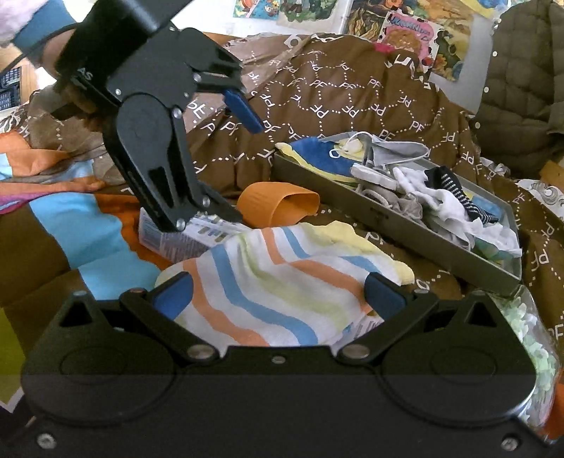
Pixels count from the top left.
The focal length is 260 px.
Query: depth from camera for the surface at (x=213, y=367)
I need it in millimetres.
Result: around 51 mm
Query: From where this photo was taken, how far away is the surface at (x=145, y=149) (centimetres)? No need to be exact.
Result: around 13 cm
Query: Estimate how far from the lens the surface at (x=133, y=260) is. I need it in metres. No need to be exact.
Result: around 0.20 m
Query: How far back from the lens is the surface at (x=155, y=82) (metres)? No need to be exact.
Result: around 0.13 m
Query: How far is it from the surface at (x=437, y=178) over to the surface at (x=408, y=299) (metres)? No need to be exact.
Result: around 0.34 m
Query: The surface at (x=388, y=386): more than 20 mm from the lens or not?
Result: yes
